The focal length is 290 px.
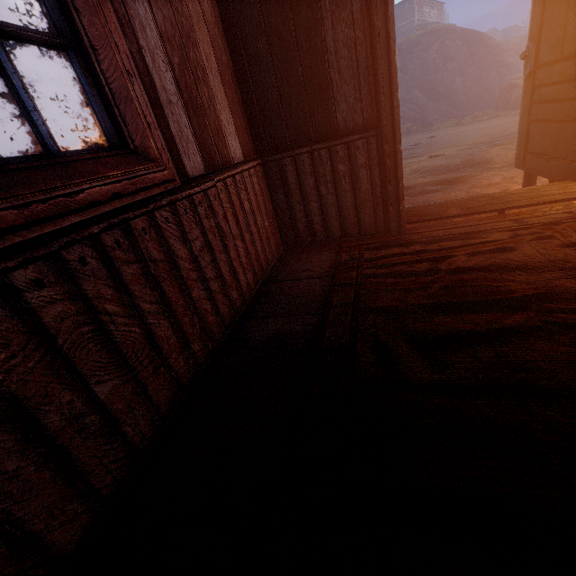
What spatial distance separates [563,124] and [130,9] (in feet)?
11.0

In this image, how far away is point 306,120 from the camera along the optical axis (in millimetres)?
2270

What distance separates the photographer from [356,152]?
2.26 meters

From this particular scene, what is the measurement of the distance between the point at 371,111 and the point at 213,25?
1.24 m

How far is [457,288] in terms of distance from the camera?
1548 millimetres

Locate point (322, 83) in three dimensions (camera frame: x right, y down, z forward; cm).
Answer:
(26, -151, 212)

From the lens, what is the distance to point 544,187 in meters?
2.51

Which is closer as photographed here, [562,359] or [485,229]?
[562,359]

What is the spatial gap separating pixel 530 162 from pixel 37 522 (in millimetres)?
4514

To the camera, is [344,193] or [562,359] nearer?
[562,359]

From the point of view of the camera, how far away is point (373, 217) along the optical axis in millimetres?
2473

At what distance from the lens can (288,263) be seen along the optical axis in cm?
250

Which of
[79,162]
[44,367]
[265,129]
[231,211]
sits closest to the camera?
[44,367]

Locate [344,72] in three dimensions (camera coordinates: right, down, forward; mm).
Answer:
(403, -1545, 2064)

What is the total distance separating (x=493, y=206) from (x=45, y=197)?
290 cm

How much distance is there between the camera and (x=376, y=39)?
6.13 feet

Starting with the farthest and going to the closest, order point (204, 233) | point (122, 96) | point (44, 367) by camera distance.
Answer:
point (204, 233), point (122, 96), point (44, 367)

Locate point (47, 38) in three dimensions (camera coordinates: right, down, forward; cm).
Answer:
(-78, -81, 94)

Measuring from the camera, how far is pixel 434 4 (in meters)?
42.1

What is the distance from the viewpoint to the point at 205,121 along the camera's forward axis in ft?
5.84

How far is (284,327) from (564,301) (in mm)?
1308

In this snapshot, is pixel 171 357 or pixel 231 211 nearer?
pixel 171 357

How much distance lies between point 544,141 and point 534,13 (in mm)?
1243
